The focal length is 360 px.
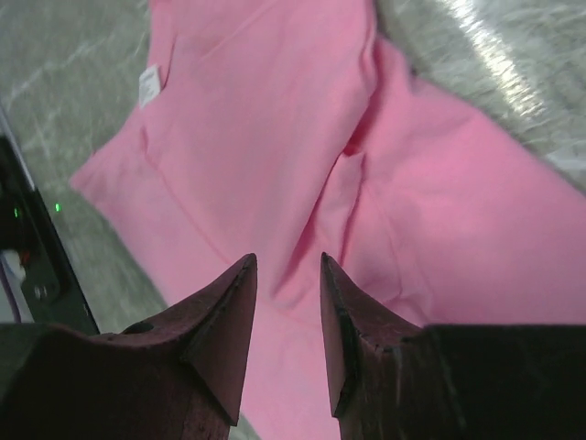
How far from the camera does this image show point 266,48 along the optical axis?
196mm

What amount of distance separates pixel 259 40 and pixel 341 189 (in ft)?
0.311

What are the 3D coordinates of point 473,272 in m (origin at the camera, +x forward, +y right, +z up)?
(0.162, 0.079, -0.025)

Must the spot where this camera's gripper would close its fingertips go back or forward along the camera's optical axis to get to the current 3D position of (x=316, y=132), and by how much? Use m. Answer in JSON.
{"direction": "forward", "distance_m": 0.032}

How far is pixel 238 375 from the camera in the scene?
11.1 centimetres

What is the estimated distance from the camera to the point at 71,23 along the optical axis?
1.018 feet

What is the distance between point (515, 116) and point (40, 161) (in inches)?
17.23

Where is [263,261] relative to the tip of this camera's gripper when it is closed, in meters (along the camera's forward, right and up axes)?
(0.068, -0.017, -0.008)

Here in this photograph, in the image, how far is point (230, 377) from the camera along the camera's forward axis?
10.0 cm

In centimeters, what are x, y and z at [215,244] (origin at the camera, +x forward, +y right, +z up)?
(24.7, -5.8, -1.8)

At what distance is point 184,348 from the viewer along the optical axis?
62mm

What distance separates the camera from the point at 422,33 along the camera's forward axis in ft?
0.540

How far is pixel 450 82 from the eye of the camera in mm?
162

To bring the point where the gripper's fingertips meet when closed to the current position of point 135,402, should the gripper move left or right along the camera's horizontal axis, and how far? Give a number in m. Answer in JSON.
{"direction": "left", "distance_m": 0.018}

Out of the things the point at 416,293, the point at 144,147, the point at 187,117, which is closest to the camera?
the point at 416,293

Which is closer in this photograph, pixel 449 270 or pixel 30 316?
pixel 449 270

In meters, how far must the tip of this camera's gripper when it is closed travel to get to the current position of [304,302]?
0.072

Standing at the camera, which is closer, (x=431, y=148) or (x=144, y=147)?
(x=431, y=148)

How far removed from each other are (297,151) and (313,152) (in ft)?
0.048

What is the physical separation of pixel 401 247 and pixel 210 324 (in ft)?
0.388

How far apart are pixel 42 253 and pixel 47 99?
0.165 meters

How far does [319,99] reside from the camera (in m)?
0.180

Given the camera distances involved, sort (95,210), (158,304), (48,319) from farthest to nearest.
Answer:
(48,319), (95,210), (158,304)

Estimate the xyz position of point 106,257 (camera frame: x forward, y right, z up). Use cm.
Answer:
(34.2, -18.5, -3.7)

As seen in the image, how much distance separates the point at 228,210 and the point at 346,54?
11.9 centimetres

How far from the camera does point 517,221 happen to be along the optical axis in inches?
5.91

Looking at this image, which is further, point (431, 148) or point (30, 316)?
point (30, 316)
